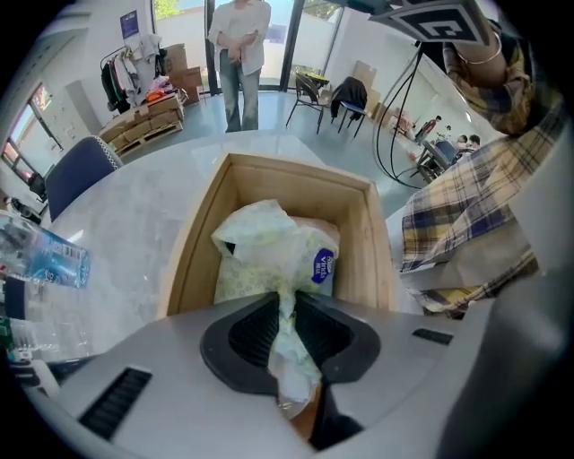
distance point <345, 134> and point <354, 132>
Give it in m. No need to be exact.
0.3 metres
distance point <374, 166> and point <186, 120>
Give it in m. No need to be exact.
2.9 metres
distance point <268, 114> and point <372, 149>
Give it in m. No need to be exact.
1.8 metres
From the camera, how far is point <354, 132>? Give it in m. No need to be exact.
2.0 metres
Distance of point <345, 134> from the lens? Give it in m. No need to be exact.
1.8 metres
Need depth of point <374, 166> from the camera. Give it in m. No need to be exact.
1.6 metres
Depth of point <263, 105> from the viewer? Give it in m. No need to be exact.
1.9 metres
Compute the depth of point <268, 114> in camera coordinates. Give it in m. No need to be exact.
1.7 metres
